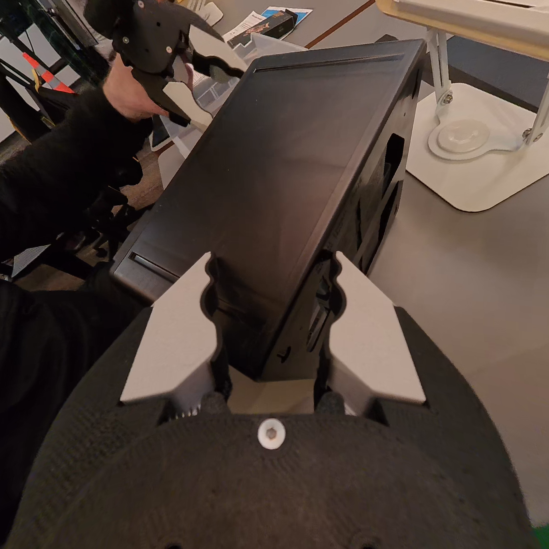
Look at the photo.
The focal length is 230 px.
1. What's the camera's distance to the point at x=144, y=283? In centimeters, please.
Maybe 15.9 centimeters.
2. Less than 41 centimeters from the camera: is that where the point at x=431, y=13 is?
Yes
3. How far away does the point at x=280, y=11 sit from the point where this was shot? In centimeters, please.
The point at x=280, y=11 sits about 66.2 centimeters away.
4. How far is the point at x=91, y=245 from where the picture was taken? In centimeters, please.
Estimated at 181.5 centimeters.
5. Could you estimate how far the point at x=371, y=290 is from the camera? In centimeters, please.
The depth is 9.8 centimeters.
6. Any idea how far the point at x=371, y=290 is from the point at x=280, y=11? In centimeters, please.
~94.9 centimeters
